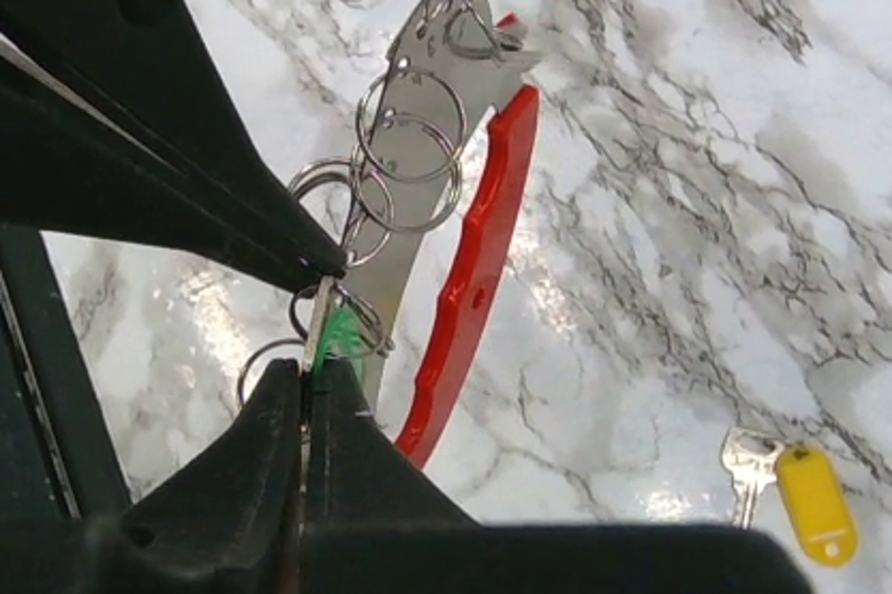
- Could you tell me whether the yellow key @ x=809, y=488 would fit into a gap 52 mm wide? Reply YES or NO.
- YES.
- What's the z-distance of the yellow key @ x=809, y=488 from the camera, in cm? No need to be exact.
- 34 cm.
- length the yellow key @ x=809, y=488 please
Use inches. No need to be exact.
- 2 in.
